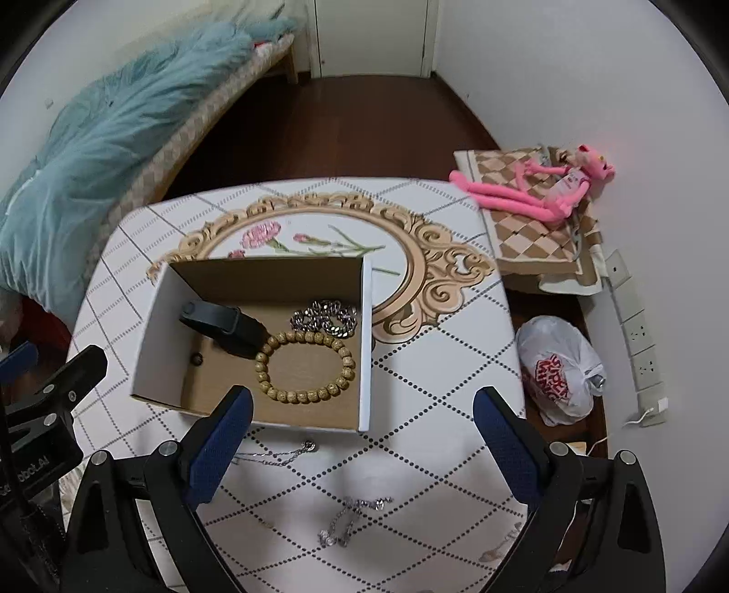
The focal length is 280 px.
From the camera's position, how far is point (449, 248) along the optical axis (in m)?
0.289

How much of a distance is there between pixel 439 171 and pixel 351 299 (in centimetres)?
102.2

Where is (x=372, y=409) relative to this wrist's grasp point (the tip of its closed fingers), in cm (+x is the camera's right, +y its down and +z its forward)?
(0.7, 4.4, 9.0)

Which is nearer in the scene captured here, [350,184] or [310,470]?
[310,470]

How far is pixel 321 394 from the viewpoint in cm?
21.8

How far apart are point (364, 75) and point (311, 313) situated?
232.3 cm

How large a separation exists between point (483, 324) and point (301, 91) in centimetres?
206.2

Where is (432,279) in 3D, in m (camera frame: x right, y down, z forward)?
(0.070, -0.030, 0.272)

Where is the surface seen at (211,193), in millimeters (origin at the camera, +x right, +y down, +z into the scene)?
(-219, -169, 340)

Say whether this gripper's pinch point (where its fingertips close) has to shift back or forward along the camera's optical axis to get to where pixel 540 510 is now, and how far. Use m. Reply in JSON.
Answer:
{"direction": "back", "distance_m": 0.085}

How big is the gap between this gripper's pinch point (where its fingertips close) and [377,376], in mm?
104

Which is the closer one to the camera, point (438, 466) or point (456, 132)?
point (438, 466)

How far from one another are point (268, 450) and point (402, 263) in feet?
0.708

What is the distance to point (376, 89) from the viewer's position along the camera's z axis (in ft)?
4.843

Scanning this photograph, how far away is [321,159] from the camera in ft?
3.513

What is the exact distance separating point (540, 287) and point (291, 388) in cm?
59.4

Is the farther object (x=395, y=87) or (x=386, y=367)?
(x=395, y=87)

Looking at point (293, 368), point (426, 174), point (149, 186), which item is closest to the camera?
point (293, 368)

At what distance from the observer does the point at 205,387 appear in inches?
8.77

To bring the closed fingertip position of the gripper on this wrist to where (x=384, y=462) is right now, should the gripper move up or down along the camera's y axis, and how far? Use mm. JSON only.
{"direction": "down", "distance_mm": 84}

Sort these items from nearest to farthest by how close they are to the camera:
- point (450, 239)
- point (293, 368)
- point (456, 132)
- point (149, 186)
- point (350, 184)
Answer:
point (293, 368) < point (450, 239) < point (350, 184) < point (149, 186) < point (456, 132)

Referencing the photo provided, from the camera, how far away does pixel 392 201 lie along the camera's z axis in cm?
32.0

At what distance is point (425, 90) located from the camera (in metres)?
1.501

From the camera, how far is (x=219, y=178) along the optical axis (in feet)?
3.416

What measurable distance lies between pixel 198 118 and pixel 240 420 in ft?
2.681

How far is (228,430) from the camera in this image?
0.083m

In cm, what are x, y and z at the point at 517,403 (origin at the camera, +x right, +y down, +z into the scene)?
(14.0, 8.4, 21.6)
